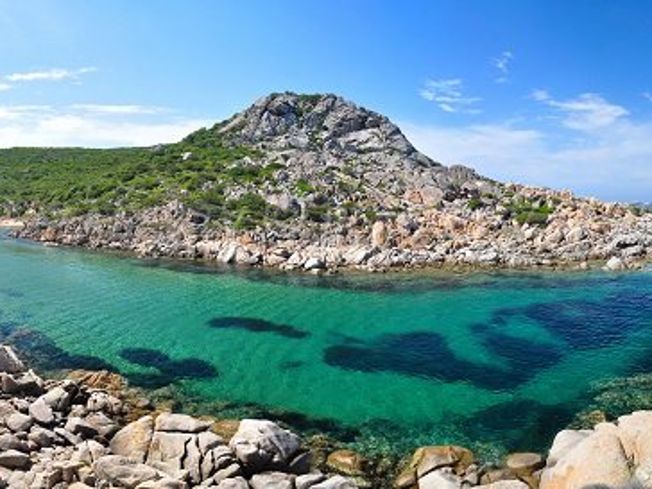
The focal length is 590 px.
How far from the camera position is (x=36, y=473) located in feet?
63.2

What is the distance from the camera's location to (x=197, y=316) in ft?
151

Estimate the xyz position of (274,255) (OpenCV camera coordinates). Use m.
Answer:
(-6.43, 1.36, 73.88)

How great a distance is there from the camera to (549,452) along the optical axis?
77.1ft

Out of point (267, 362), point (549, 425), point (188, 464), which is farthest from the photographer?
point (267, 362)

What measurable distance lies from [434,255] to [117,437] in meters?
56.1

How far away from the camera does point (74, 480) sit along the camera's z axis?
19.5 m

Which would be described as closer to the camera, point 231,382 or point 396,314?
point 231,382

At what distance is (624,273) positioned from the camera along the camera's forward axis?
214 ft

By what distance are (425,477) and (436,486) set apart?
1.05m

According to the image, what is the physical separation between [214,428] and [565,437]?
14.1 metres

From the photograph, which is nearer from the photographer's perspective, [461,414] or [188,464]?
[188,464]

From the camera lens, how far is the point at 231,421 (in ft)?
85.4

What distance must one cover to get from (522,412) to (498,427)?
87.2 inches

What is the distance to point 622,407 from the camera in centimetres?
2838

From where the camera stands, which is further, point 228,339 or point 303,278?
point 303,278

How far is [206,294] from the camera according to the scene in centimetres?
5440

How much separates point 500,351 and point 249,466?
72.3 ft

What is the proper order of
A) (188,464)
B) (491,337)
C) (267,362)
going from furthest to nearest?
1. (491,337)
2. (267,362)
3. (188,464)

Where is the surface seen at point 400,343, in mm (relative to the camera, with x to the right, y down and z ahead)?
(4986, 6636, 39704)

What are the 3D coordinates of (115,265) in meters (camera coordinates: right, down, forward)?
(-24.93, 2.56, 69.52)

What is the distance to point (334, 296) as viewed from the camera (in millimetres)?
54852

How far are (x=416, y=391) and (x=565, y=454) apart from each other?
1061 centimetres
